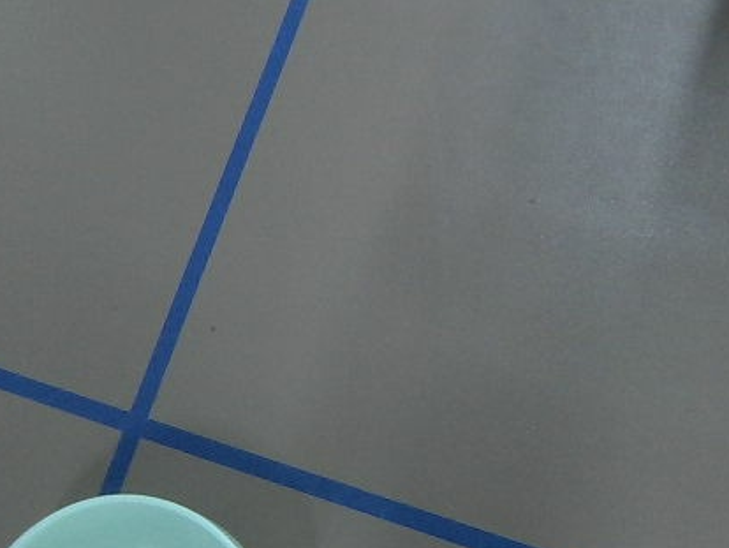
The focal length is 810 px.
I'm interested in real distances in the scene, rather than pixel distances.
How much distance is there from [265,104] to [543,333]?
19.1 centimetres

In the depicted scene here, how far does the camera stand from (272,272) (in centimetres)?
42.0

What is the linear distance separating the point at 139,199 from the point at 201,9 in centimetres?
11.2

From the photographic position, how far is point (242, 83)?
0.447m

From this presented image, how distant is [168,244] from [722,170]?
0.284 m

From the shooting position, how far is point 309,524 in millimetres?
388

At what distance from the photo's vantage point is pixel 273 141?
437 millimetres

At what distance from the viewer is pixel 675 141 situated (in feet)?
1.303

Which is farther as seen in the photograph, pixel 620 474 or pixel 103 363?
pixel 103 363

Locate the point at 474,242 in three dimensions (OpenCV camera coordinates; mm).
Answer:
(55, -16, 404)

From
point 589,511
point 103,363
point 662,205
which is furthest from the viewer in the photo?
point 103,363

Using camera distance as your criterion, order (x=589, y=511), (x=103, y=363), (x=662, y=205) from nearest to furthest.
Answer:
(x=589, y=511)
(x=662, y=205)
(x=103, y=363)

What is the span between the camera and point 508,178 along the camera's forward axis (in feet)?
1.340

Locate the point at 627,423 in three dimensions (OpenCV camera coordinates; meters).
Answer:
(0.124, 0.070, 0.371)

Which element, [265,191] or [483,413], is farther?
[265,191]

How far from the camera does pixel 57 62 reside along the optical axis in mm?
471

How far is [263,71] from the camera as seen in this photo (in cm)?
44.7

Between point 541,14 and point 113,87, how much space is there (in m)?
0.235

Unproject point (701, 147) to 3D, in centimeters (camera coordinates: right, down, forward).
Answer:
(16.7, -6.3, 39.4)

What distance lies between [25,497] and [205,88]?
0.230 m

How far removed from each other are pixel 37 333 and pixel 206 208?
0.109 metres

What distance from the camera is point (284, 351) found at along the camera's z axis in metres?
0.410

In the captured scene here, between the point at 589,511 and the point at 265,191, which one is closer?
the point at 589,511
